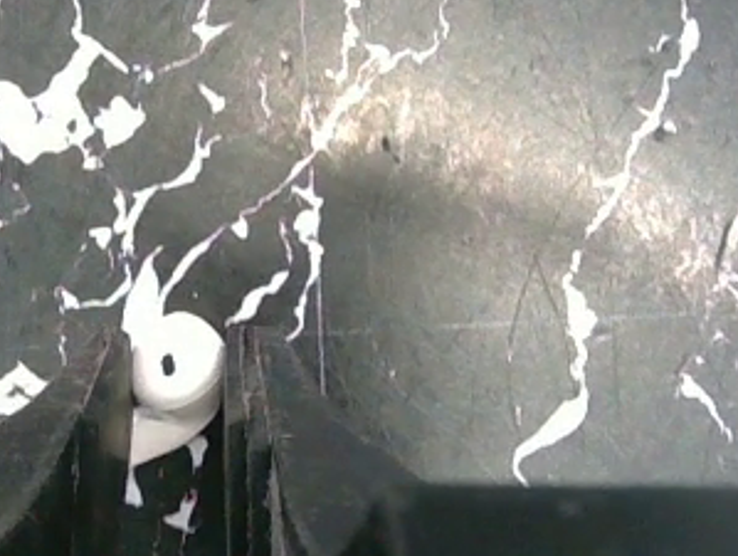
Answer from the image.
### closer one? the surface at 102,492 / the surface at 489,184
Checking the surface at 102,492 against the surface at 489,184, the one with less depth is the surface at 102,492.

### Who is nearer to the camera, the surface at 55,391 or the surface at 166,497?
In the depth comparison of the surface at 55,391 and the surface at 166,497, the closer one is the surface at 55,391.

### How far back from the lens is the surface at 687,322 in cm?
In this image, the depth of the surface at 687,322 is roughly 15.5 centimeters.

### Does the surface at 265,156 sit beyond the 10 centimeters mark from the camera? Yes or no?
yes

### Range to the surface at 20,3 in cm?
The range from the camera to the surface at 20,3 is 14.9 centimeters.

